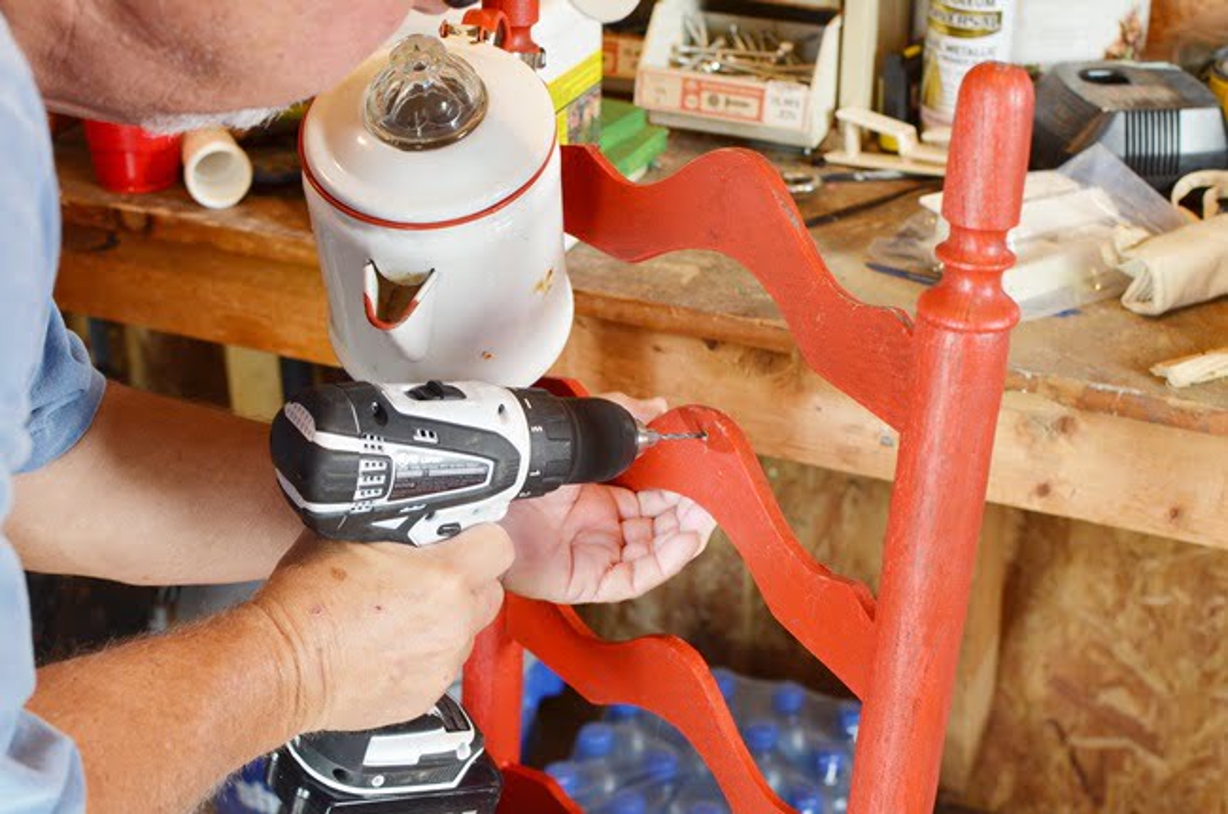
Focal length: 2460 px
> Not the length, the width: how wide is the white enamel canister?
0.14 meters.
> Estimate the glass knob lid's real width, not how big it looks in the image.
0.06 meters.
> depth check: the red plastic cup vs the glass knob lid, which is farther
The red plastic cup.
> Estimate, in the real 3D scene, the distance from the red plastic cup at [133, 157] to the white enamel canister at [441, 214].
0.55 meters.
